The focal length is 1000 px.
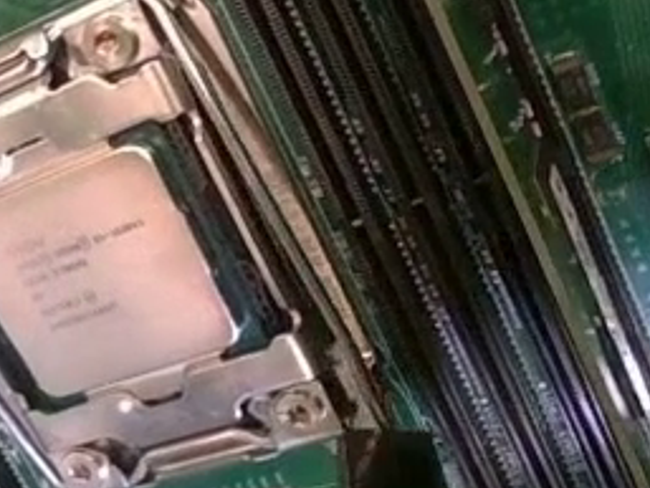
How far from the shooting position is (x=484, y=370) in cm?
16.6

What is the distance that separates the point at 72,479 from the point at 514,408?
85 mm

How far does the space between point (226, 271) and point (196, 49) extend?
37 mm

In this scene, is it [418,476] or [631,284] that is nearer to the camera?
[418,476]

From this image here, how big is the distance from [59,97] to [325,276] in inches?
2.04

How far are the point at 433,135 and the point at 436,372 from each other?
1.66 inches

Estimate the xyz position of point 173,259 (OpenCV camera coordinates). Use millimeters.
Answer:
(-25, 2, 165)

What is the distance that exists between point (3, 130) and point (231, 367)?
5.5cm

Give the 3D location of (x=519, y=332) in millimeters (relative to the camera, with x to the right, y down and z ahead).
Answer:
(31, 14, 161)

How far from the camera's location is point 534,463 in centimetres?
17.1

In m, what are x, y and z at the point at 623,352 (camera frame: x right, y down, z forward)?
(0.047, 0.017, 0.159)

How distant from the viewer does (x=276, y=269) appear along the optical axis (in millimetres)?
164

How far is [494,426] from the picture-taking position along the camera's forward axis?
0.558 ft

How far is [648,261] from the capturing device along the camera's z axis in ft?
0.505

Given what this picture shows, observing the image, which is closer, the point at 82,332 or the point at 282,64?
the point at 282,64

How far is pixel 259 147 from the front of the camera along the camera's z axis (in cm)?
15.8

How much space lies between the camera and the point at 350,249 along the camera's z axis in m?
0.161

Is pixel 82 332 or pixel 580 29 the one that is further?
pixel 82 332

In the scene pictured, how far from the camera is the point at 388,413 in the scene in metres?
0.174

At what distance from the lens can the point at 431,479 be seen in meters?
0.133
